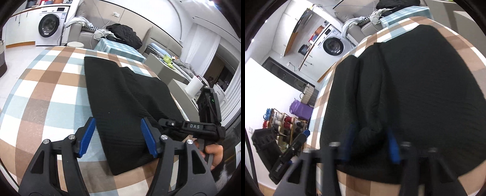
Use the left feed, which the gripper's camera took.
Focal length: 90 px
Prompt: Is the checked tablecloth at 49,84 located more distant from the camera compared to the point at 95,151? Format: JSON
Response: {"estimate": true}

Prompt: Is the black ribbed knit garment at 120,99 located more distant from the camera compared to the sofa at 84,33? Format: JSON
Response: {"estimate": false}

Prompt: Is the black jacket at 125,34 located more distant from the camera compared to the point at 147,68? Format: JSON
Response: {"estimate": true}

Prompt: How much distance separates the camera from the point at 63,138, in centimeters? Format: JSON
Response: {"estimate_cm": 13.8}

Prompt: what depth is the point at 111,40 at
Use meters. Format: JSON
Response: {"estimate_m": 1.413}

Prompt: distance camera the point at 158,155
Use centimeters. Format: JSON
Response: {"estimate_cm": 6.0}

